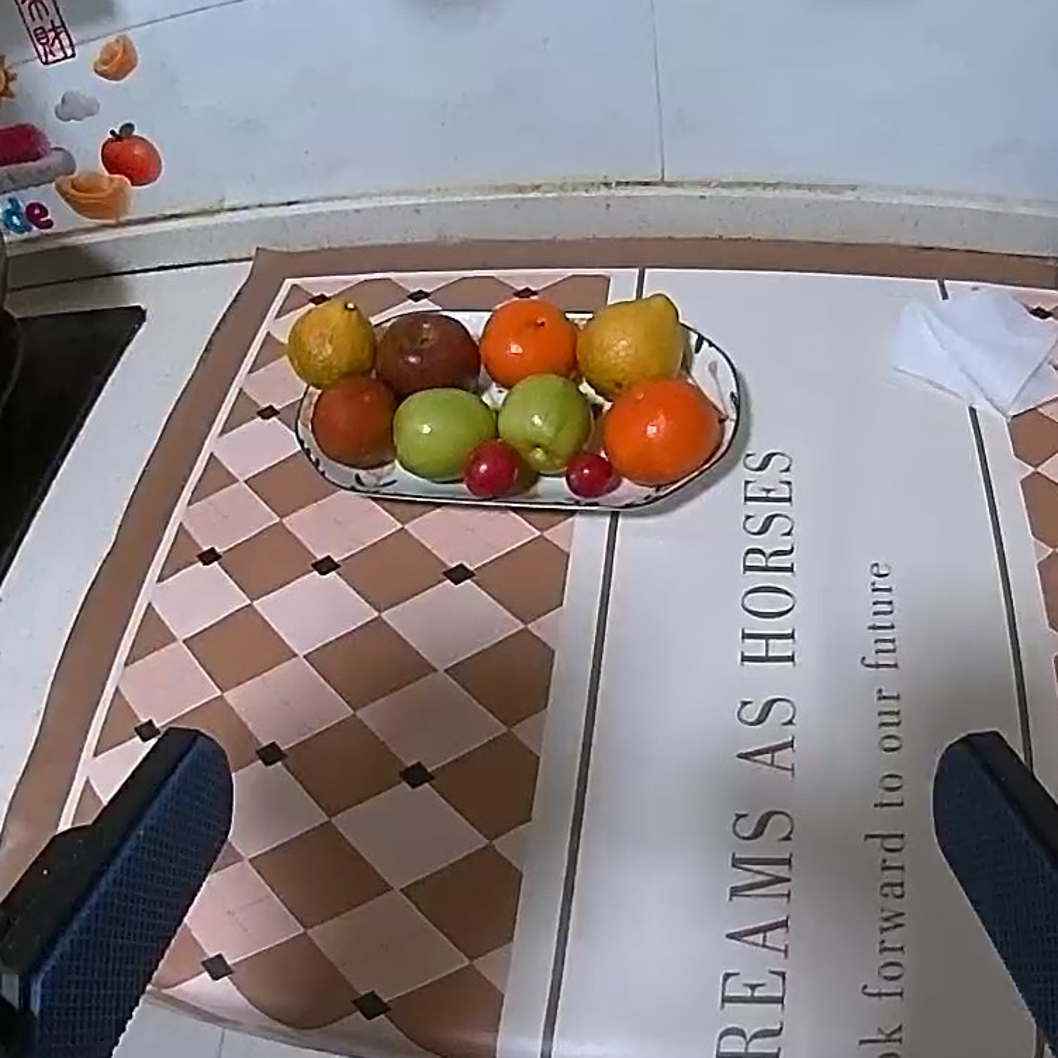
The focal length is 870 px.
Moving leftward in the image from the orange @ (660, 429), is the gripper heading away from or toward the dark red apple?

toward

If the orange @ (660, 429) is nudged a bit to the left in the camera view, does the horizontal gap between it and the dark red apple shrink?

yes

